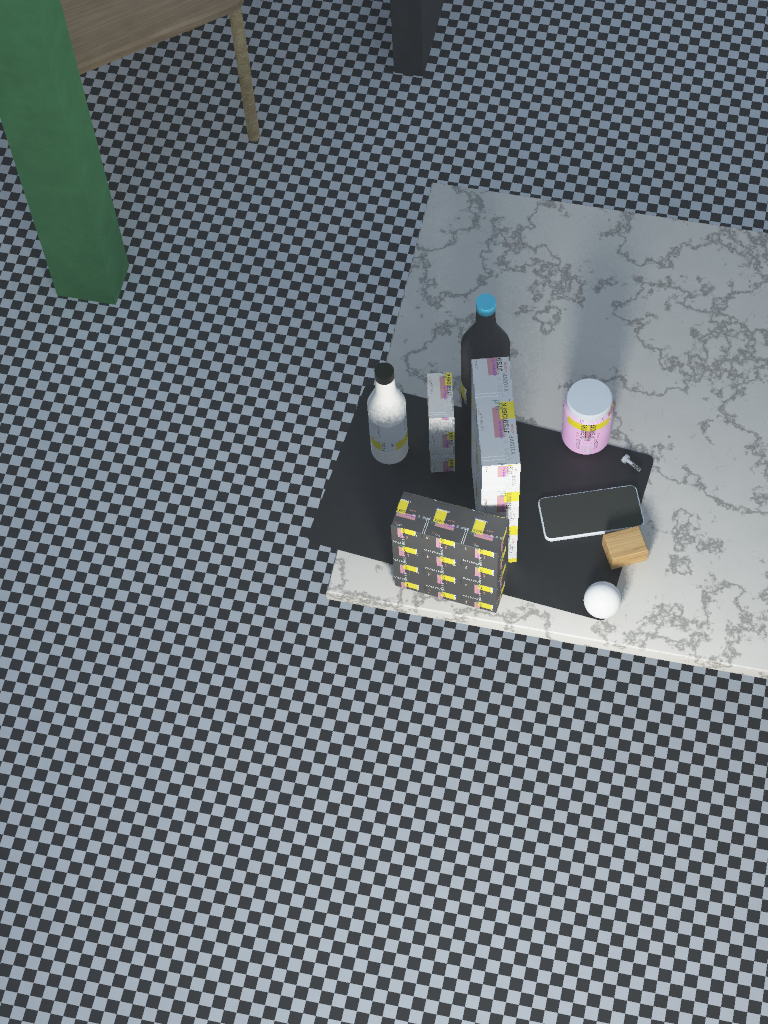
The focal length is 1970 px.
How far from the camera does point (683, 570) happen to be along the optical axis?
10.012 ft

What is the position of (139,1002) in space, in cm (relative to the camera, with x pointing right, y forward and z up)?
(-44.7, 360.8, -89.7)

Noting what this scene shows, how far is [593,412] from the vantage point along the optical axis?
3.06m

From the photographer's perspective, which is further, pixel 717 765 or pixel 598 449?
pixel 717 765

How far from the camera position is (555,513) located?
3.10m

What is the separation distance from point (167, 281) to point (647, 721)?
1457 mm

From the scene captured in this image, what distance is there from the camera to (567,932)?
3.64m

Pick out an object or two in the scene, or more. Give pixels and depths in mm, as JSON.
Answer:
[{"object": "bottle", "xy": [387, 417], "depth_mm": 3037}, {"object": "phone", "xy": [590, 513], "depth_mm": 3094}]

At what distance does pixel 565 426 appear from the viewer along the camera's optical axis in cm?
311.6

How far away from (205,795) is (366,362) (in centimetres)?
102.8

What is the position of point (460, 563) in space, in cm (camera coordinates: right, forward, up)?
(11.3, 291.8, -7.6)

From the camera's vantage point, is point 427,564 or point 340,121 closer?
point 427,564

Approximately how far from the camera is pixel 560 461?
315.1 cm

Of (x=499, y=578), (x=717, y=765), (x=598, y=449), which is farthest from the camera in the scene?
(x=717, y=765)

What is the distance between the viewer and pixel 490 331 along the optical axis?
298.5 centimetres

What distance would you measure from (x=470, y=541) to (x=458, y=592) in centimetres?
16.2

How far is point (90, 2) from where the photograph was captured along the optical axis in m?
4.16

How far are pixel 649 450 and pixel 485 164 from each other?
1.52 metres
